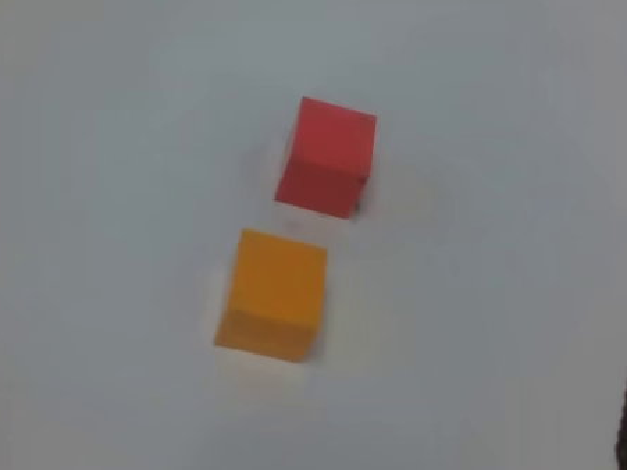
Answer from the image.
> how much distance between gripper fingers and the orange cube
Answer in centimetres. Number only.
23.7
